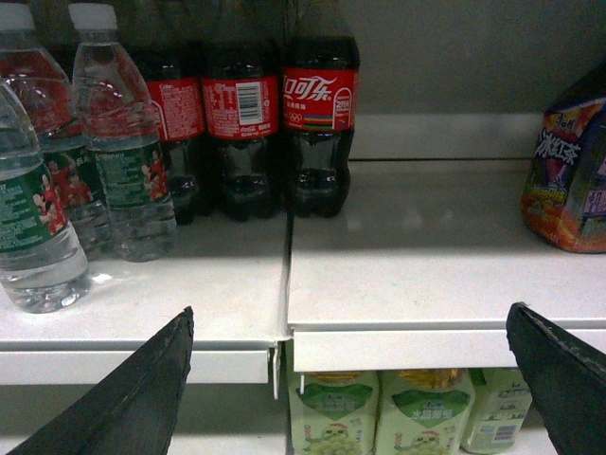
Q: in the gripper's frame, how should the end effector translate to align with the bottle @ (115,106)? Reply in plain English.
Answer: Correction is 0.175 m to the left and 0.007 m up.
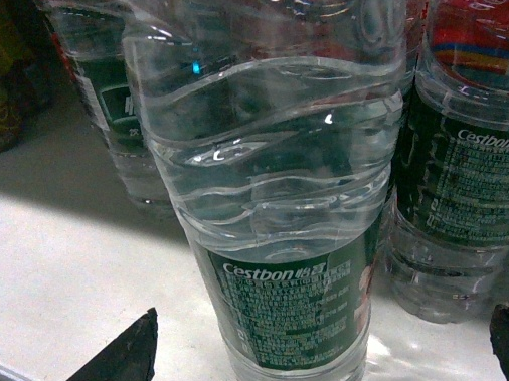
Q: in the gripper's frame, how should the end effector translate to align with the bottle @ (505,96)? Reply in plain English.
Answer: Correction is 0.062 m to the right and 0.045 m up.
